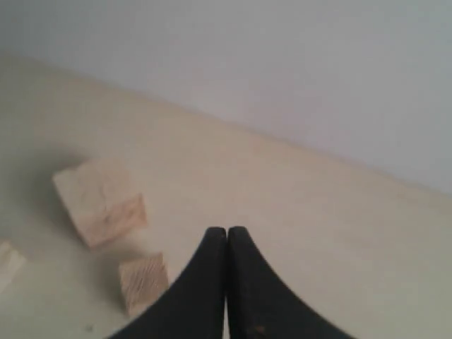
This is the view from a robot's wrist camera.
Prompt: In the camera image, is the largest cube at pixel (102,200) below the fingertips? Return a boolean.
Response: False

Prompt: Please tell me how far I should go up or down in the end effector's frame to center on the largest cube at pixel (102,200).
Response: 11.0 centimetres down

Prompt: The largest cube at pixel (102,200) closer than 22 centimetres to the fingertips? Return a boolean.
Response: False

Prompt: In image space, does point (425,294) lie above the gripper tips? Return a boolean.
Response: False

